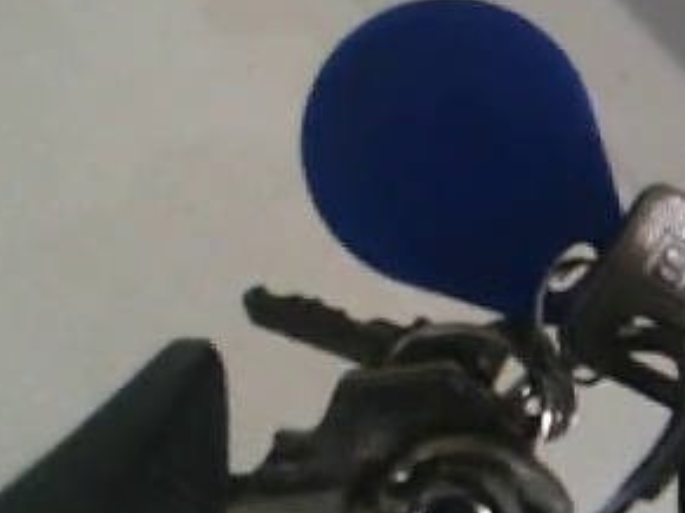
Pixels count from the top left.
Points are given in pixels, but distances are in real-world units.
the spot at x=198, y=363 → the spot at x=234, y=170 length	16.0 centimeters
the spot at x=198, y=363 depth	11.2 centimeters
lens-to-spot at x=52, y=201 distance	26.7 centimeters
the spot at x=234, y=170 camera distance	26.9 centimeters
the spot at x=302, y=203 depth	27.1 centimeters
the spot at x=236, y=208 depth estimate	27.0 centimeters
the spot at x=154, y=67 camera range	26.4 centimeters
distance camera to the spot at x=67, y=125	26.5 centimeters
